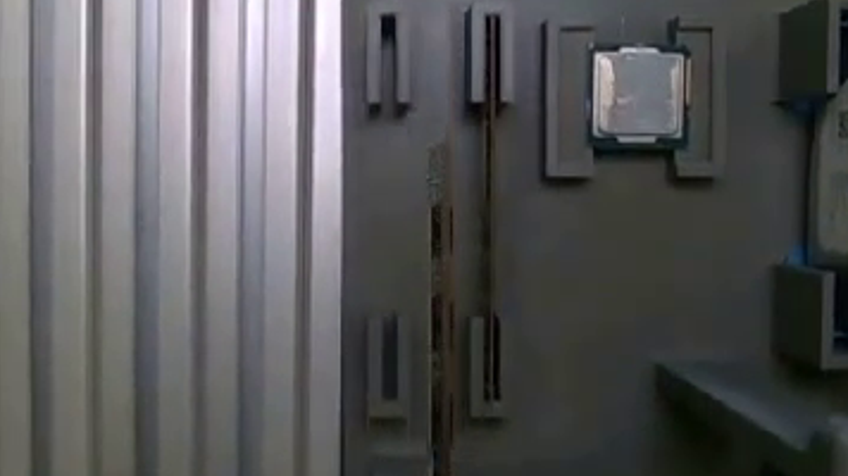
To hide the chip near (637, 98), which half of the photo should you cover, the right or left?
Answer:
Right.
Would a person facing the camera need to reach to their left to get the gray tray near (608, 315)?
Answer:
Yes.
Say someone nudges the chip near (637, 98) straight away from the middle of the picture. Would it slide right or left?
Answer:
Right.
